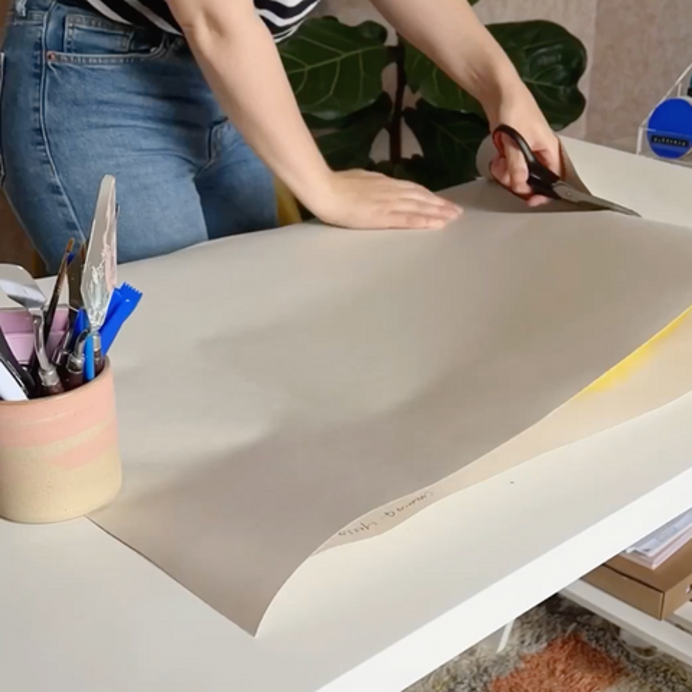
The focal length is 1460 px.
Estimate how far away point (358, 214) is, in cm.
146.4
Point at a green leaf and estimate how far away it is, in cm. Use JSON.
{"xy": [532, 62], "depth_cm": 224.9}
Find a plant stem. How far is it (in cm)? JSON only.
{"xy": [398, 110], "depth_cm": 239.8}
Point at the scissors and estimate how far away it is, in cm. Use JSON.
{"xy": [551, 179], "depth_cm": 150.6}
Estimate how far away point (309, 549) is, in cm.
100.1
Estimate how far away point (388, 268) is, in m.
1.362
